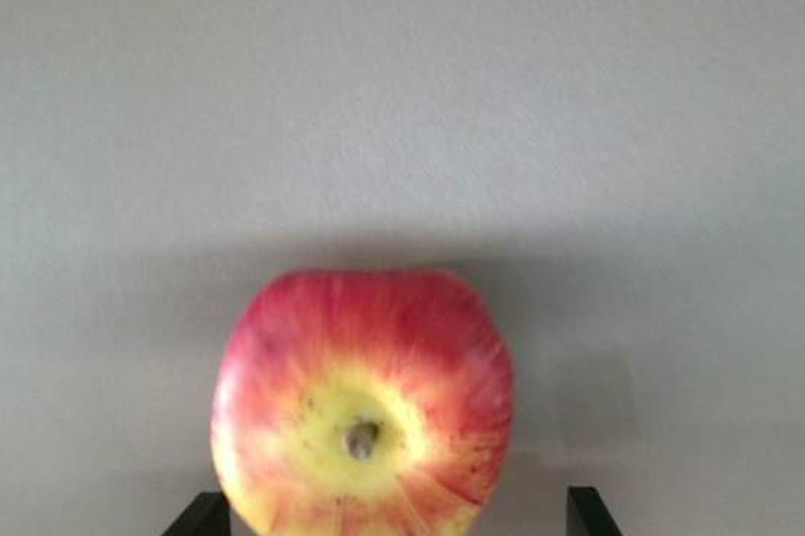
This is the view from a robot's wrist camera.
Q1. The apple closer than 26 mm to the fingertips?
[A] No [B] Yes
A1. [A]

